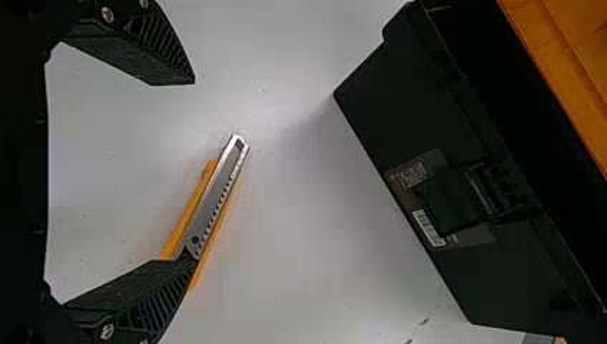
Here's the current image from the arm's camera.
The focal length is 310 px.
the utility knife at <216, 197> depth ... 10.0 inches
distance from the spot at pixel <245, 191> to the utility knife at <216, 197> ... 1.3 inches
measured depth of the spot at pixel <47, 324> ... 3.6 inches
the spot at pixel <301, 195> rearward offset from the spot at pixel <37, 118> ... 8.6 inches
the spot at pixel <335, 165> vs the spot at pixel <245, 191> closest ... the spot at pixel <245, 191>
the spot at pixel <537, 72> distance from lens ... 13.8 inches
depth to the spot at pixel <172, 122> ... 10.5 inches
